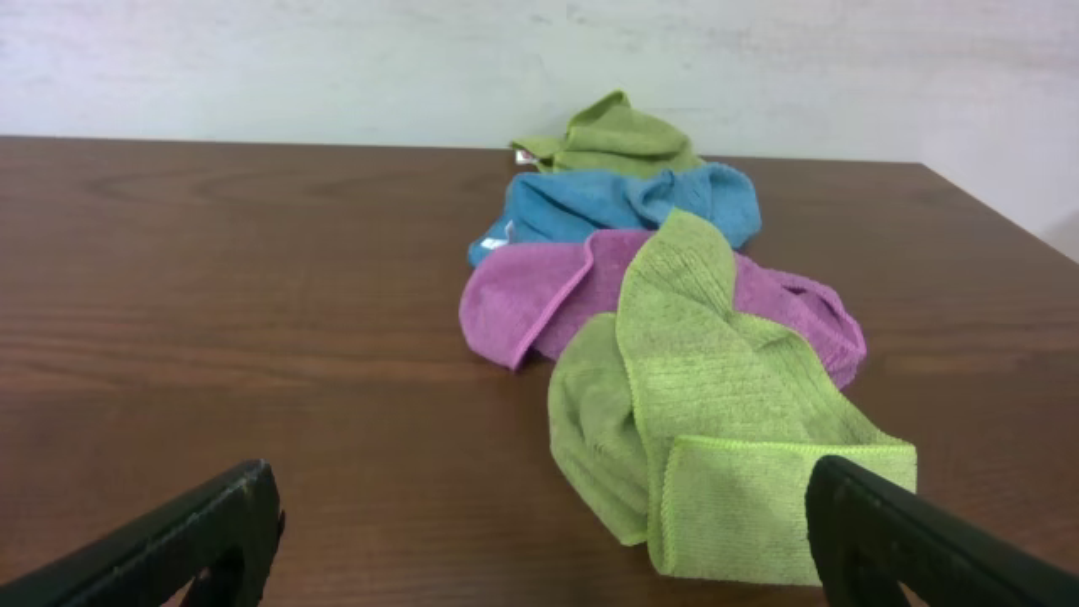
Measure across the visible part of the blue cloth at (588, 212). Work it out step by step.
Actual size: about 21.0 cm
Opposite edges: (498, 219), (756, 201)
Size in the image = sqrt((756 - 498)^2 + (219 - 201)^2) = 259 px
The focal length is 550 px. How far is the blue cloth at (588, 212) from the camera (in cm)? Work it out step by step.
Distance from the camera = focal length * actual size / size in the image = 550 * 21.0 / 259 = 44.6 cm
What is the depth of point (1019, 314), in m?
0.420
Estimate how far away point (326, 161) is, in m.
0.546
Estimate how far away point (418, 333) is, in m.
0.357
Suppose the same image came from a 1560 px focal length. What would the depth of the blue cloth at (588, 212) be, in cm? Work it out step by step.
Distance from the camera = focal length * actual size / size in the image = 1560 * 21.0 / 259 = 126.5 cm
